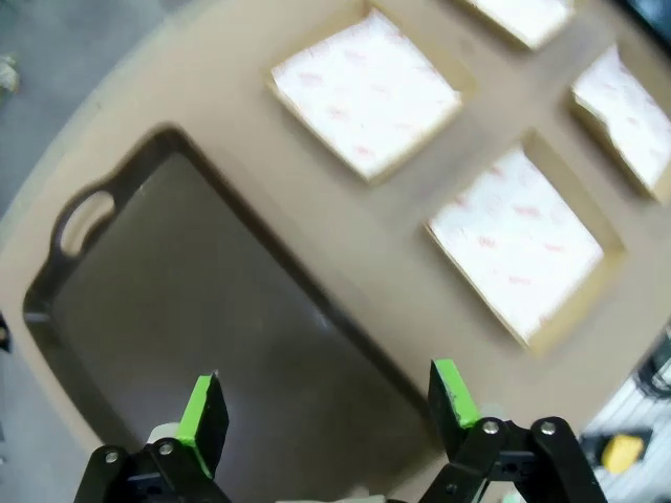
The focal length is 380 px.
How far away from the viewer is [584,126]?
0.300 m

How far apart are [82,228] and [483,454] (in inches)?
15.98

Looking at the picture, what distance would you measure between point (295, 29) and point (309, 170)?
0.498 ft

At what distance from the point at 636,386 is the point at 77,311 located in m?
0.749

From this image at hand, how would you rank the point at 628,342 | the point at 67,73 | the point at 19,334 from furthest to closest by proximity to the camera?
the point at 67,73, the point at 19,334, the point at 628,342

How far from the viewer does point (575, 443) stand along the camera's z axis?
78 mm

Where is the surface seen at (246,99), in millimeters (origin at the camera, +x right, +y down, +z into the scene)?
(-83, -148, 330)

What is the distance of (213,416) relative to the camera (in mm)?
114

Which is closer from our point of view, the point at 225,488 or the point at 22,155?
the point at 225,488

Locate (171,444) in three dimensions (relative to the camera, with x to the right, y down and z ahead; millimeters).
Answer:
(-44, 51, 88)

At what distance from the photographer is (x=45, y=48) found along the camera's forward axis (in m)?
1.036

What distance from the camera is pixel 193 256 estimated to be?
324 millimetres

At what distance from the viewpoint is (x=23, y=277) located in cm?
35.2

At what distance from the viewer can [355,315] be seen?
315 mm

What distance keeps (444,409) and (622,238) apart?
12.32 inches

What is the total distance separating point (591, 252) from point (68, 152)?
1.842ft

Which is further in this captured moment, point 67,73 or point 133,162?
point 67,73

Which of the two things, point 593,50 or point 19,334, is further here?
point 19,334

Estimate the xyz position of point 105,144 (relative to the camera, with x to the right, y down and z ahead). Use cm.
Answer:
(-24.7, -12.1, 34.5)

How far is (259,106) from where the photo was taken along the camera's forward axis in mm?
329

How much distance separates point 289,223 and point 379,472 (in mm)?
238

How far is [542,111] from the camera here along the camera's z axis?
0.998 feet

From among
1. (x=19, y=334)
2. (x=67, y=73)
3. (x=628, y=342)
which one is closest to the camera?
(x=628, y=342)
